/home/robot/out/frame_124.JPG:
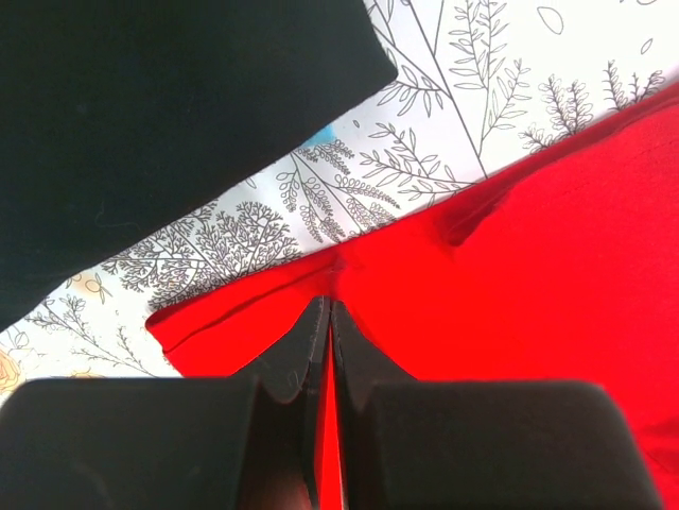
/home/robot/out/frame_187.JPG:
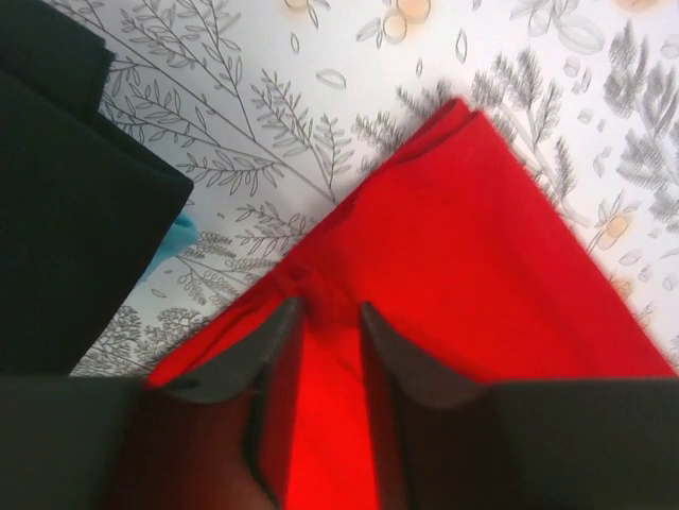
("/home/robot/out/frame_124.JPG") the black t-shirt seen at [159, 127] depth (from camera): 3.9 in.
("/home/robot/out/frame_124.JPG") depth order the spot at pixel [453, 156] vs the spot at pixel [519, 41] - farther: The spot at pixel [453, 156].
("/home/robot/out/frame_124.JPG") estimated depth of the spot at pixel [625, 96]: 5.6 in.
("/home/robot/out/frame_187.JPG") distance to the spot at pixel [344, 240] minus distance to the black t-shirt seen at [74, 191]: 2.7 in.
